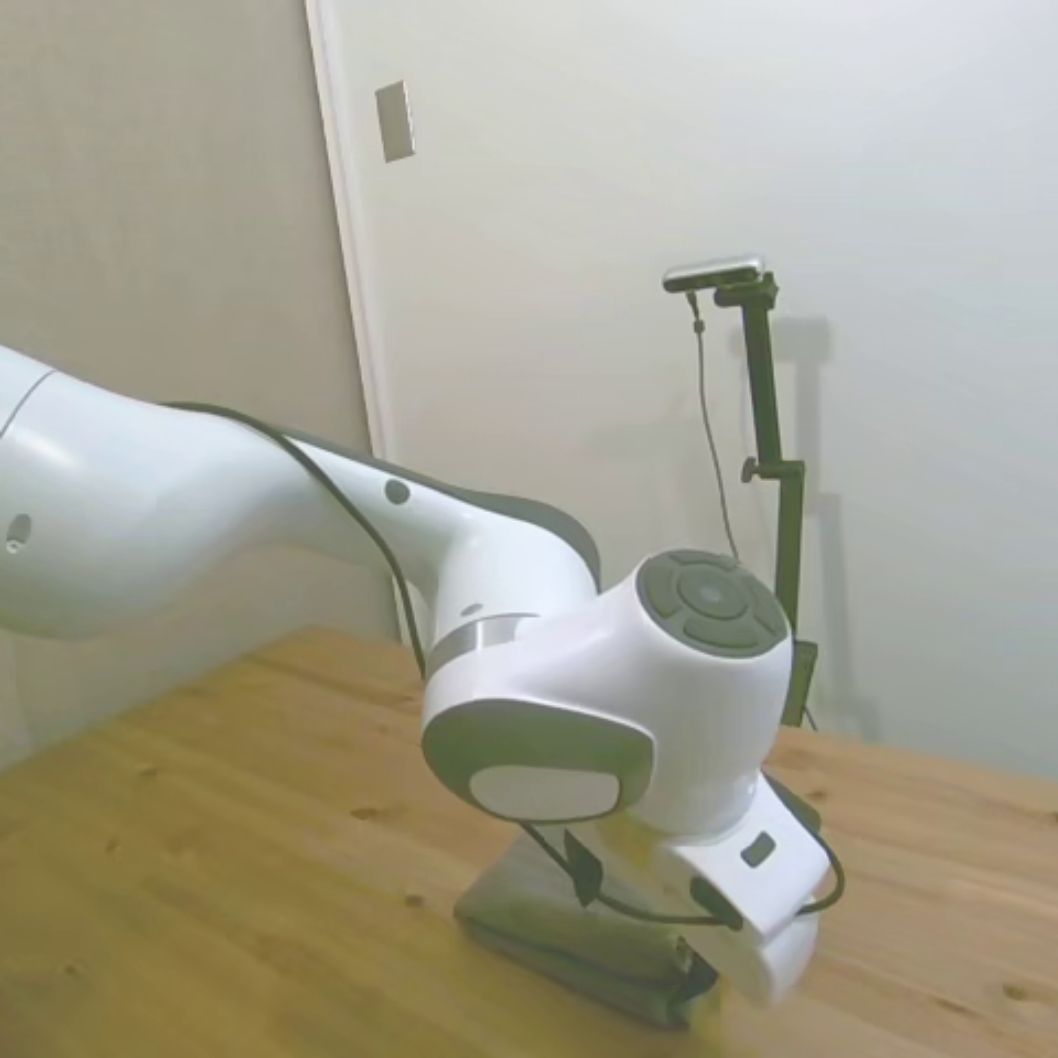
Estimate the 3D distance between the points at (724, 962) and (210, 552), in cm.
37.5
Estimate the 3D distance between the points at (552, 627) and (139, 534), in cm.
18.8
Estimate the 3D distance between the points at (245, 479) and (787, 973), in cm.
37.7
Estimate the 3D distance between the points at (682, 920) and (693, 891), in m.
0.069
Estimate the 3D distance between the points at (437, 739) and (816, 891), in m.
0.217
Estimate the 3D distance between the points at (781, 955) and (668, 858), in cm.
7.4
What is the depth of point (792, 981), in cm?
46.3
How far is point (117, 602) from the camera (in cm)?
34.3
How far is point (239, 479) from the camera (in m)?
0.385
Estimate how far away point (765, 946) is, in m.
0.443
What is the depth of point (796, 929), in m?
0.451
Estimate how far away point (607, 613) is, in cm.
39.2
